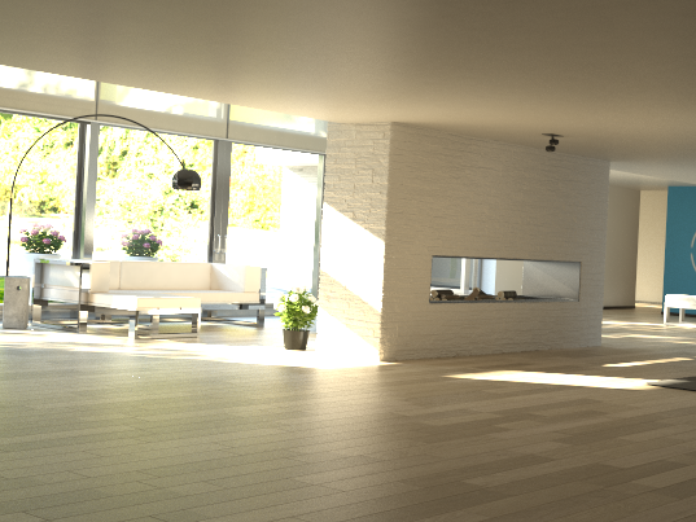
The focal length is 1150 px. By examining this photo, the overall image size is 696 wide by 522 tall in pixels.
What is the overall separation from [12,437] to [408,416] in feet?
7.35

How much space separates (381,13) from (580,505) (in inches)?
86.8

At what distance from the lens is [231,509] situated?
4.04 meters

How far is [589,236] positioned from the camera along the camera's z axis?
38.9 feet

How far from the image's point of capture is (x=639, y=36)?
17.0ft

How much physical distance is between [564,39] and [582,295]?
22.2ft

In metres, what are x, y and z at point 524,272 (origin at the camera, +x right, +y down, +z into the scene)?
(1.87, 0.12, 12.21)

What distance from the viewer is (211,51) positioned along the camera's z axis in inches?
244

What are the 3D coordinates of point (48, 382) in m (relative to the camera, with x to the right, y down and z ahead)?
(-1.84, 0.75, 7.06)

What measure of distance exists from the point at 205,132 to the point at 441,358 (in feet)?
15.2

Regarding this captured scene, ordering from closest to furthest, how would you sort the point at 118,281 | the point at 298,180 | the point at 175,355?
the point at 175,355, the point at 118,281, the point at 298,180

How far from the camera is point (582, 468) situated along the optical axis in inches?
203

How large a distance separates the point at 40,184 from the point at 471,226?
4.49m

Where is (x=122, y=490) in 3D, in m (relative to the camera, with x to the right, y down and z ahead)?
(-0.83, 0.84, 4.25)

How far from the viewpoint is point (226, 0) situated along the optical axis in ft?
15.9

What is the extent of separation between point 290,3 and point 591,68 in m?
2.01

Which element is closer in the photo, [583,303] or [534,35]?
[534,35]

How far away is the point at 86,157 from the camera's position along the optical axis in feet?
39.4

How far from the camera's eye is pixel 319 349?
9.75 metres

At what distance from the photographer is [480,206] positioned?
10.3m

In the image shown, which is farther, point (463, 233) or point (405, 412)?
point (463, 233)

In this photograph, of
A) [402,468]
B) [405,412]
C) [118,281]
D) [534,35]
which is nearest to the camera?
[402,468]

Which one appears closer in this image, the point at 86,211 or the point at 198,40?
the point at 198,40
